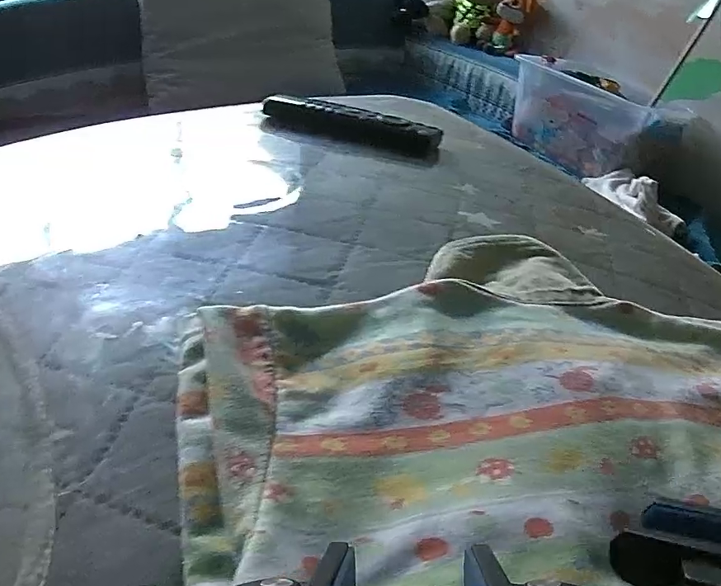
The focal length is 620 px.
In this image, the depth of the quilted bench near (241, 276) is roughly 31.6cm.
In this image, the depth of pixel (443, 17) is roughly 198.4cm.
In this image, the depth of pixel (619, 151) is roughly 137.9cm.
In this image, the depth of pixel (264, 125) is roughly 53.7cm.
In this image, the depth of pixel (402, 500) is roughly 18.1cm.
